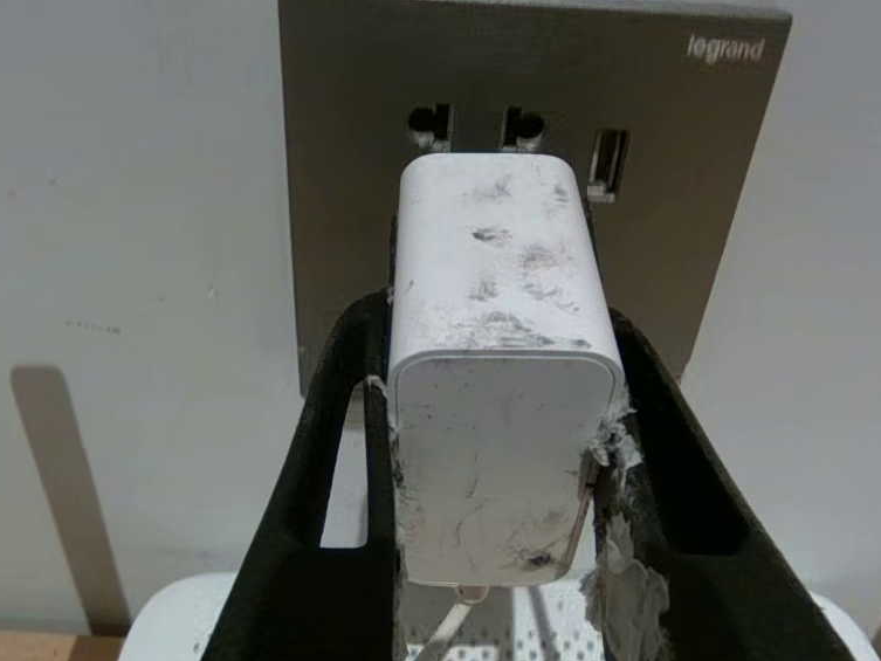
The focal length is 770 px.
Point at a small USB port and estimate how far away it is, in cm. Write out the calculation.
Pixel: (608, 159)
Edge pixels: (599, 203), (614, 129)
Span in pixels = √((614 - 599)² + (203 - 129)²) = 76 px
True span ≈ 1.4 cm
Distance = focal length · true span / span in pixels = 770 · 1.4 / 76 = 14.2 cm
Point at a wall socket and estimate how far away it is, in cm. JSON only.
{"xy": [608, 80], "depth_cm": 13.8}
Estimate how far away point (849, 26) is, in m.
0.140
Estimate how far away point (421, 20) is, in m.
0.134
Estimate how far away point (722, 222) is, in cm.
15.3
